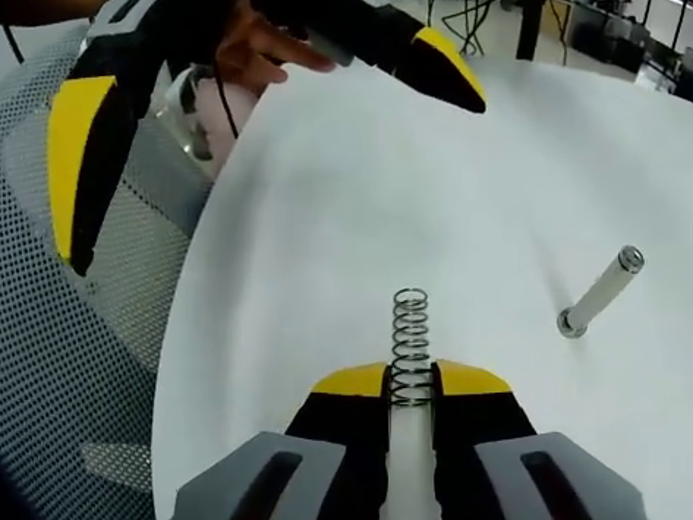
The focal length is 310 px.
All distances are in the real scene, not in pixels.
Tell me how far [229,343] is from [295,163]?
0.458ft

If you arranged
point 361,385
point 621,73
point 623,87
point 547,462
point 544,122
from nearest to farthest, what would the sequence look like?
point 547,462, point 361,385, point 544,122, point 623,87, point 621,73

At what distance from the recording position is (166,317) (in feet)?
0.561

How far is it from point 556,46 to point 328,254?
16.566 ft

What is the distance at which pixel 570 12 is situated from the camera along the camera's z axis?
8.182 ft

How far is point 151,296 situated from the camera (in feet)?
0.547

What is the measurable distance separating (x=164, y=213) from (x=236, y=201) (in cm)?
5.4

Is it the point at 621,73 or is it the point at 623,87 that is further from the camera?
the point at 621,73

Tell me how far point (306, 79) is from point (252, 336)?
1.036ft

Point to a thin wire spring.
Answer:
(409, 324)

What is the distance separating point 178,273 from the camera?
187 millimetres

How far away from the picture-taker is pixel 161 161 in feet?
0.615

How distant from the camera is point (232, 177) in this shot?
0.222 metres

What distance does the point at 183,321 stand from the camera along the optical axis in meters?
0.152

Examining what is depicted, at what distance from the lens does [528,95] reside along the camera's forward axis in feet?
0.898

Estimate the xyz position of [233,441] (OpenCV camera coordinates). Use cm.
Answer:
(-5.3, 8.0, 11.4)

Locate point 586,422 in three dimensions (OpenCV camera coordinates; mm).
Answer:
(102, 78, 94)

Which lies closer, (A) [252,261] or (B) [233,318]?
(B) [233,318]
